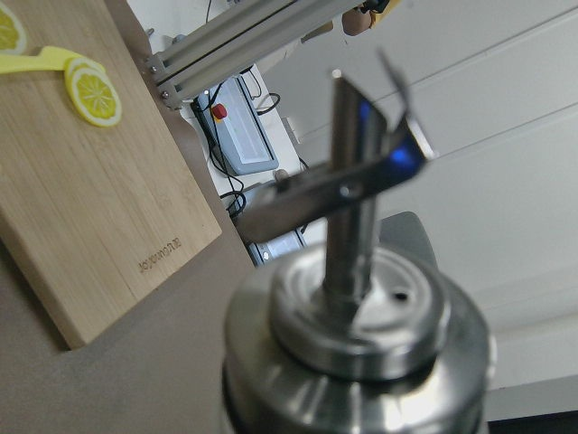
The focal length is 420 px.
Question: Tell me the distance between the camera and pixel column 558, row 61. I need it in centimetres.
Answer: Roughly 200 cm from the viewpoint.

Question: I want to know how far pixel column 507, row 189 is from the camera. I need it in centimetres.
Answer: About 221 cm from the camera.

Question: What's the depth to pixel column 310, row 248? I need it in centimetres.
Answer: Its depth is about 21 cm.

